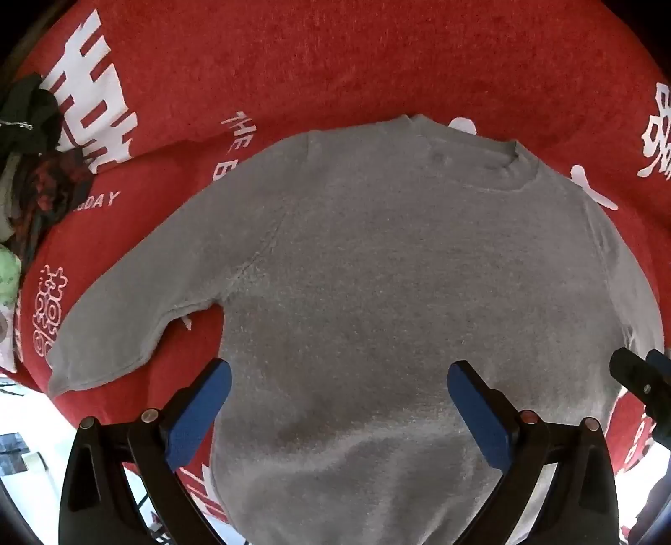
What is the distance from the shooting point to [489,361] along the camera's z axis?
0.519 ft

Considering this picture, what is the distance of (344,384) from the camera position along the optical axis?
0.17 metres

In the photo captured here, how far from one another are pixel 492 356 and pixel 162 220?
36.9cm

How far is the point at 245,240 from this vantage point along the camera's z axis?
0.20m

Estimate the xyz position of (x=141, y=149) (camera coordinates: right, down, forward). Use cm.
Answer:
(-28.7, -19.9, 25.9)

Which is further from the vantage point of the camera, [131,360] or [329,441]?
[131,360]

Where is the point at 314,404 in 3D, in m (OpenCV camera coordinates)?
(-0.016, 0.082, 0.165)

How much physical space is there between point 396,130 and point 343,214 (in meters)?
0.12

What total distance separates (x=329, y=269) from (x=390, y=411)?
10.9cm

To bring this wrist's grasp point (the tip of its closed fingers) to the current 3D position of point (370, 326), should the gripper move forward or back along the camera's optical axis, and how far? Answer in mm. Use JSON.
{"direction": "forward", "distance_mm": 45}

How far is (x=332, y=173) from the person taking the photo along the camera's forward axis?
21.3cm

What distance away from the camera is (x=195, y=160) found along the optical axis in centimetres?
28.3

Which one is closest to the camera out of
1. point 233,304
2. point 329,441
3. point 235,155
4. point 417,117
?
point 329,441

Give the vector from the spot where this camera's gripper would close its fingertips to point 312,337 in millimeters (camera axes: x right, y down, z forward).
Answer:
(-17, 1, 47)

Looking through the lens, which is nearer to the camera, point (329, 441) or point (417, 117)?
point (329, 441)

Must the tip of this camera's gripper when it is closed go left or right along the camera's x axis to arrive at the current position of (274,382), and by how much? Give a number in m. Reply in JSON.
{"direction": "left", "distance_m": 0.044}

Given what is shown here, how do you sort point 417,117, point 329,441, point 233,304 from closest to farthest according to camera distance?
1. point 329,441
2. point 233,304
3. point 417,117

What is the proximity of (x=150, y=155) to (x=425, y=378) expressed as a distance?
0.44 meters

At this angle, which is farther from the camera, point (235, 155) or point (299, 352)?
point (235, 155)

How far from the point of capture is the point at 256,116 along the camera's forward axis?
25.7 centimetres

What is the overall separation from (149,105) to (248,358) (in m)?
0.34

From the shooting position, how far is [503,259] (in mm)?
179

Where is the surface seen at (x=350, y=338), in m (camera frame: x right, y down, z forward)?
(0.009, 0.036, 0.174)

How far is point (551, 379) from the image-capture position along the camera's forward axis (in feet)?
0.47

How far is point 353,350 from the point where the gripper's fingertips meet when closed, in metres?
0.04

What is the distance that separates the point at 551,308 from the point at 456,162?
0.519 ft

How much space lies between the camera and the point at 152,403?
0.712 ft
